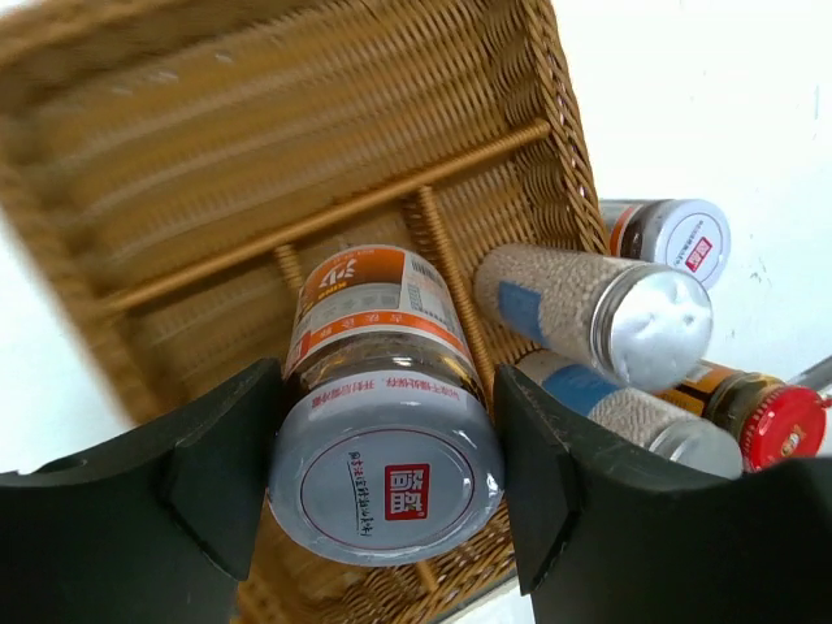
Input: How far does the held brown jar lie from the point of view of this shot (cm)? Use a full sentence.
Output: From the lens, the held brown jar is about 12.2 cm away.
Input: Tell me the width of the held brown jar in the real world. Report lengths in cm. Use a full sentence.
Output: The breadth of the held brown jar is about 4.6 cm.
